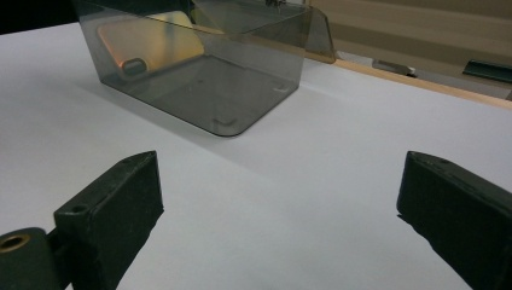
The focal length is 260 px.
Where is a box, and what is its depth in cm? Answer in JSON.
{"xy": [203, 57], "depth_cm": 21.2}
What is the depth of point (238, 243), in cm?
16.9
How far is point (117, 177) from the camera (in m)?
0.07
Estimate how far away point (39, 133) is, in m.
0.25
